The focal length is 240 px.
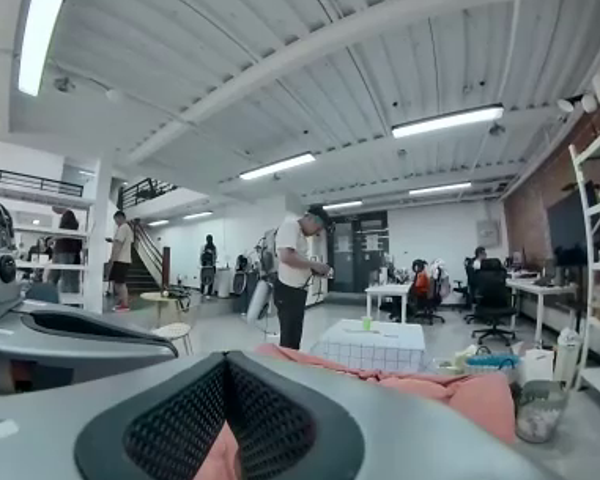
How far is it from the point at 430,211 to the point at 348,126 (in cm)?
375.0

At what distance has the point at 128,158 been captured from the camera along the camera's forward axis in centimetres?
298.8

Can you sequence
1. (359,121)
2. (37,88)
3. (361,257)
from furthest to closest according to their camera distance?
(361,257) → (359,121) → (37,88)

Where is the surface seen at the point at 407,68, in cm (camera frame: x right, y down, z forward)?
(114.0, -162.2, 207.3)

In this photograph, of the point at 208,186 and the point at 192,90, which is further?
the point at 208,186

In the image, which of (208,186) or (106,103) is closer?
(106,103)

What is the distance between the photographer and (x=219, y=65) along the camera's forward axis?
1.812 meters

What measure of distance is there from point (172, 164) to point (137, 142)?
0.894 m

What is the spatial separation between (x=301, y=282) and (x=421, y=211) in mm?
5095

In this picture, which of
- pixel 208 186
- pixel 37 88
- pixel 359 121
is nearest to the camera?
pixel 37 88

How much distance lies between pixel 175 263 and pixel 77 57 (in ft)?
15.503

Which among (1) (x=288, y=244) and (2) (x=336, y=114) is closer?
(1) (x=288, y=244)

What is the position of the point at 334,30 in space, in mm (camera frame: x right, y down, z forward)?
(365, -1555, 1515)

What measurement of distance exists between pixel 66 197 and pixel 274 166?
9.046 ft

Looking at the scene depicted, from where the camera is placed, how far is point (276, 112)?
269.3 cm

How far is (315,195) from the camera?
18.971 feet

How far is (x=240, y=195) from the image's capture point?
5.040m

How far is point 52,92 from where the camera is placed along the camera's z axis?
137.6 centimetres

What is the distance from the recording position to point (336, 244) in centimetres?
643.2

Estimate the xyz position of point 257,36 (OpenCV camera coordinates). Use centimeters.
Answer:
(-23.5, -165.9, 158.8)

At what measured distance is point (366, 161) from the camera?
427.7cm

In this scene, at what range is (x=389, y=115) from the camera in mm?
2884

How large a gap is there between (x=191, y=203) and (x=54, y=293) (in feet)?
10.942
